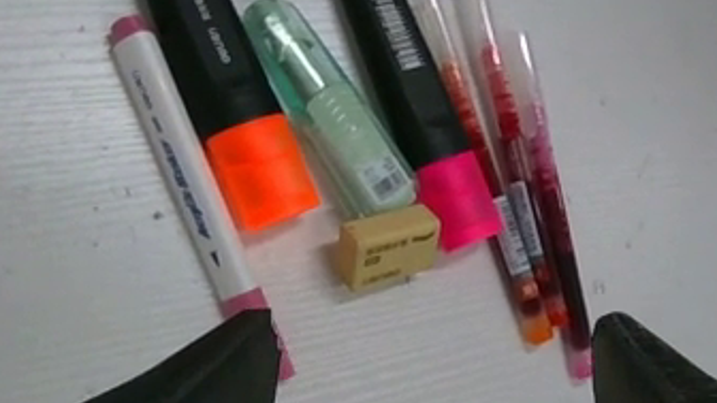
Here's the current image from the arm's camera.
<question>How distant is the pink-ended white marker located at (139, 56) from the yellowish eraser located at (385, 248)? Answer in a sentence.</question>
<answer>The estimated distance from the pink-ended white marker located at (139, 56) to the yellowish eraser located at (385, 248) is 3.8in.</answer>
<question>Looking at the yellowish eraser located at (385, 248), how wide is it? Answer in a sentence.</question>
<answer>Width-wise, the yellowish eraser located at (385, 248) comes in at 0.9in.</answer>
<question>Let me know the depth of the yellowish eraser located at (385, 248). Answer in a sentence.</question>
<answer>The z-distance from the camera to the yellowish eraser located at (385, 248) is 10.8in.</answer>
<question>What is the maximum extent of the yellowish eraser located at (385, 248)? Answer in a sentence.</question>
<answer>Measured along its longest side, the yellowish eraser located at (385, 248) is about 1.4in.</answer>
